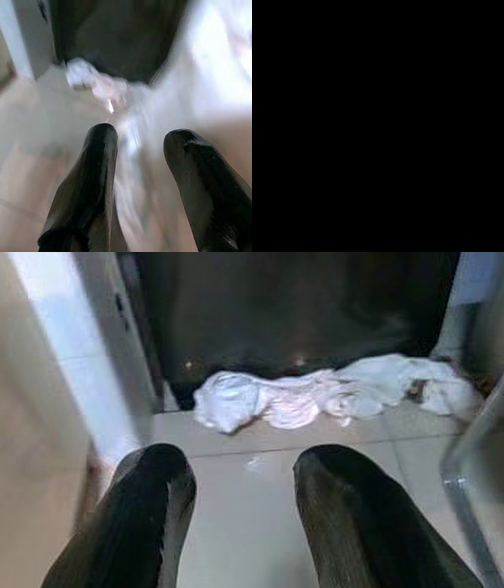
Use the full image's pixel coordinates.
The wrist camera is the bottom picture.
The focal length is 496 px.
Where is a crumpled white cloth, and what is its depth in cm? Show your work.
Position in the image: (313, 395)
Edges: (195, 402), (470, 382)
Span in the image = sqrt((470 - 195)^2 + (402 - 382)^2) = 276 px
Physical span ≈ 54.6 cm
Distance from the camera = focal length * physical span / span in the image = 496 * 54.6 / 276 = 98.1 cm
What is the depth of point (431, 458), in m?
0.890
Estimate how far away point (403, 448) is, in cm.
91.0
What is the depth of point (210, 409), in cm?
101.2
